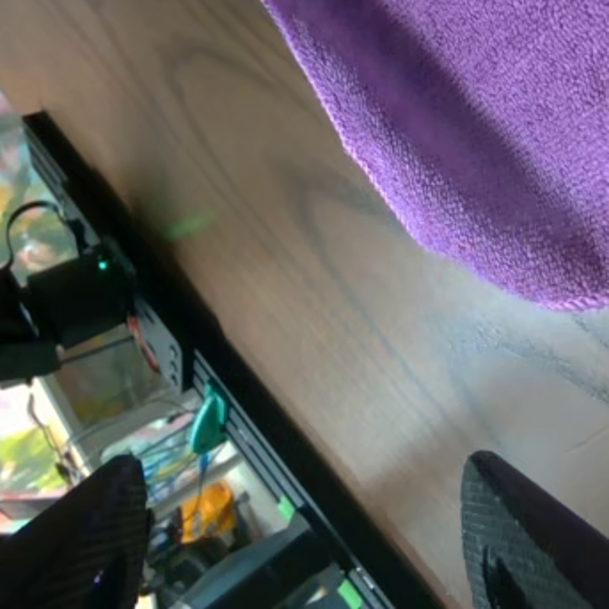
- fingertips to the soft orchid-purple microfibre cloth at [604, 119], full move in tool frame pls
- right 7.3 cm, up 5.1 cm, forward 7.0 cm
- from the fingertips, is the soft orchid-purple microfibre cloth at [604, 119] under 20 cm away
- yes
